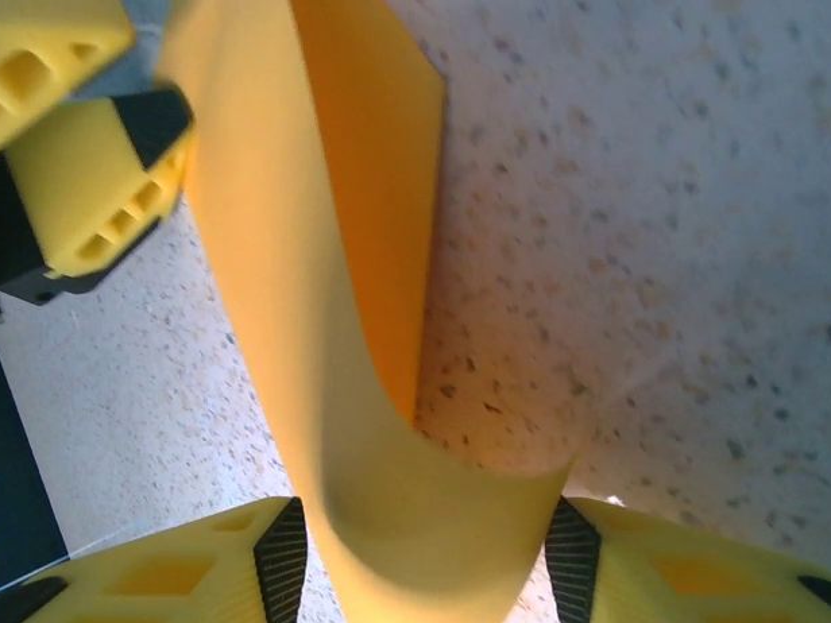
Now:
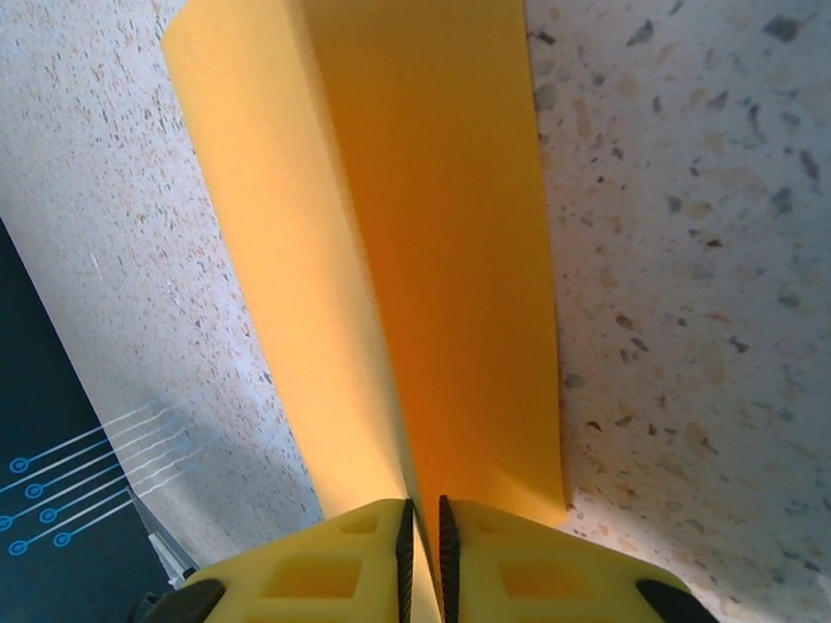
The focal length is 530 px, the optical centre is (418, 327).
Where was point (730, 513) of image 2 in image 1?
[619, 179]
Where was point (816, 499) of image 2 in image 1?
[673, 111]
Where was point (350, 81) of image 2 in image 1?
out of view
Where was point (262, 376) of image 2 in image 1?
[225, 342]
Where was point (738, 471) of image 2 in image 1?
[613, 128]
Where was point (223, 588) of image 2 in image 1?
on the gripper
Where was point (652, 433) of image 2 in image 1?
[544, 142]
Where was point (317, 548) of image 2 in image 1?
moved
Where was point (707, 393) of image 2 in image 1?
[573, 68]
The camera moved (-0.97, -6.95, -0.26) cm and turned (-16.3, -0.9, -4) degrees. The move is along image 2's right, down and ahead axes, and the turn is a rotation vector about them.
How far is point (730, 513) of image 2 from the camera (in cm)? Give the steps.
Same point in image 1: (619, 179)
Lens distortion: small
Without the rotation = (619, 179) rotated by (16.3, 0.9, 4) degrees = (673, 13)
Disparity in y = 13 - 513 = -500 px
Pixels from centre = 13 - 327 = -314 px
Depth = (focal length * move down - pixels from centre * move ahead) / disparity = (530 * (-6.95) - (-314) * (-0.26)) / (-500) = (-3683.5 - 81.64) / (-500) = -3765.14 / (-500) = 7.5 cm
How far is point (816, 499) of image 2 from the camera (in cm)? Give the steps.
Same point in image 1: (673, 111)
Lens distortion: small
Without the rotation = (673, 111) rotated by (16.3, 0.9, 4) degrees = (753, -73)
Disparity in y = -73 - 499 = -572 px
Pixels from centre = -73 - 327 = -400 px
Depth = (focal length * move down - pixels from centre * move ahead) / disparity = (530 * (-6.95) - (-400) * (-0.26)) / (-572) = (-3683.5 - 104) / (-572) = -3787.5 / (-572) = 6.6 cm
